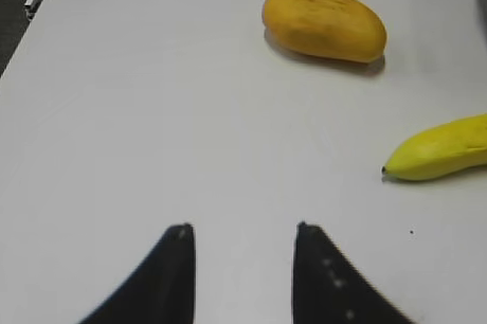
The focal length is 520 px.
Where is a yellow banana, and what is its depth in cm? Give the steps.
Pixel: (480, 144)
Edges: (473, 117), (477, 166)
Size in the image = sqrt((477 - 473)^2 + (166 - 117)^2) = 49 px
Real size ≈ 3.4 cm
Distance from the camera = focal length * real size / size in the image = 520 * 3.4 / 49 = 36.1 cm
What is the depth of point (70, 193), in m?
0.382
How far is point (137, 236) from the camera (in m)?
0.357
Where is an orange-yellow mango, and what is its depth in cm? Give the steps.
Pixel: (325, 23)
Edges: (262, 11), (387, 36)
Size in the image = sqrt((387 - 262)^2 + (36 - 11)^2) = 127 px
Real size ≈ 10.3 cm
Distance from the camera = focal length * real size / size in the image = 520 * 10.3 / 127 = 42.2 cm
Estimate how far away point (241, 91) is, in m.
0.433
